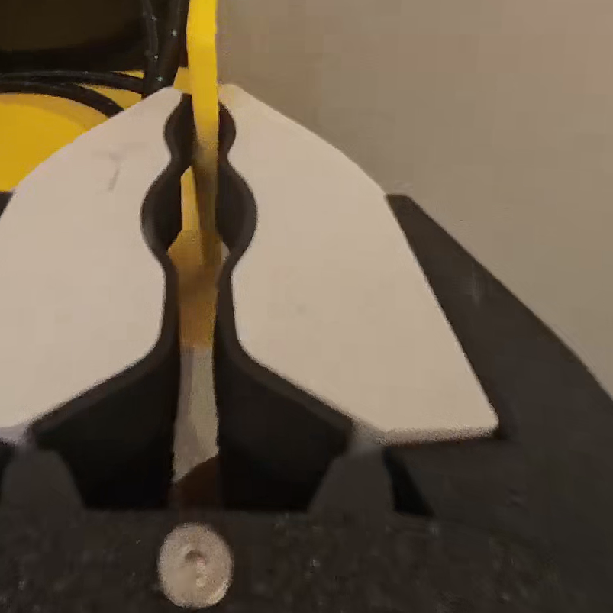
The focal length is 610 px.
The surface at (x=84, y=128): how much farther than the surface at (x=490, y=295)?
Answer:
13.8 cm.
Of the surface at (x=539, y=494) and the surface at (x=255, y=175), is the latter farther from the camera? Reply YES or NO.
Answer:
YES.
Guess how far the surface at (x=107, y=443) is from the lens.
Answer:
7.3 cm.
Would you say the surface at (x=375, y=357) or the surface at (x=433, y=103) is farther from the camera?
Answer:
The surface at (x=433, y=103).
Distance between the surface at (x=84, y=128) and the surface at (x=255, y=175) please
Answer:
15.8 cm.
The surface at (x=433, y=103) to the surface at (x=375, y=357), how far?
Answer:
23.0 cm.
